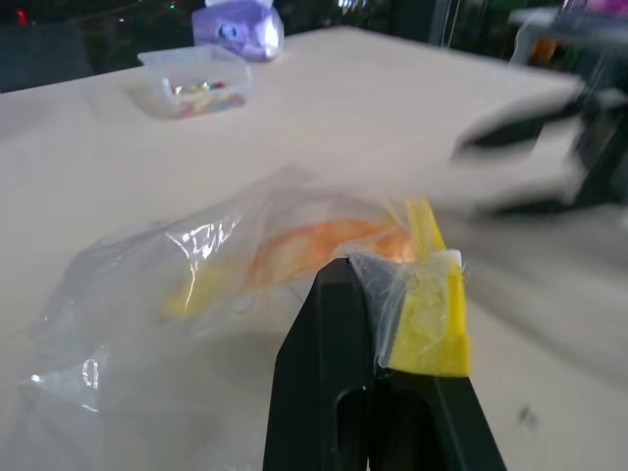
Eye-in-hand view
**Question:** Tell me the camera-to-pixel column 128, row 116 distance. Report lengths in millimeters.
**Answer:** 412

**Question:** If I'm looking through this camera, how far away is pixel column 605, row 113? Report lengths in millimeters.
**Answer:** 207

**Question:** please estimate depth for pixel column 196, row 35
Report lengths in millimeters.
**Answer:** 567

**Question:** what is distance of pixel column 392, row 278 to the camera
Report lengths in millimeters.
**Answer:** 75

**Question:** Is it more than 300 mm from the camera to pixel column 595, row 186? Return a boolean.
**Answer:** false

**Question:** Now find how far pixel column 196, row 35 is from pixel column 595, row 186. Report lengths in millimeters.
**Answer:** 555

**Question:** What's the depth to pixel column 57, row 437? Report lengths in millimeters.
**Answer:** 156

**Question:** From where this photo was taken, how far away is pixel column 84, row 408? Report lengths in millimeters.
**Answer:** 164

